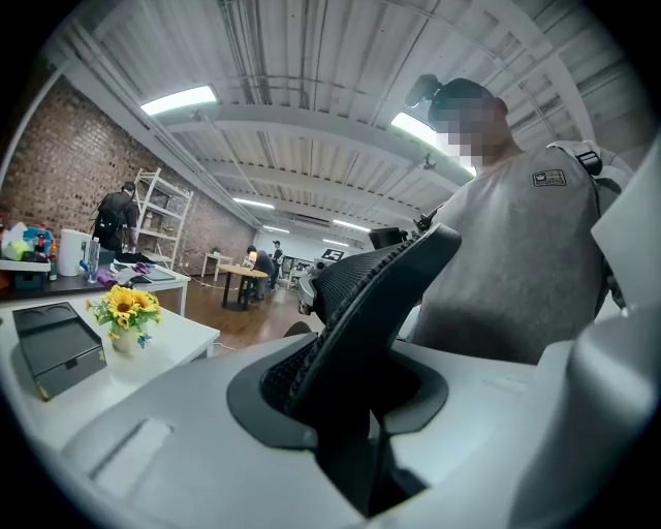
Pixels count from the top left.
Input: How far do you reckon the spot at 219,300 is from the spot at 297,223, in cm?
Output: Around 310.7 cm
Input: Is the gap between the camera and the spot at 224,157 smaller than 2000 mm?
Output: No
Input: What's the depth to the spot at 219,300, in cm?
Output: Around 273.0 cm
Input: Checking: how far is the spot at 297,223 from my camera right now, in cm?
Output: Around 479.8 cm
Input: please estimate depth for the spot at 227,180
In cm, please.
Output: Around 353.6 cm
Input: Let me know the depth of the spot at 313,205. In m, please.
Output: Around 4.715 m
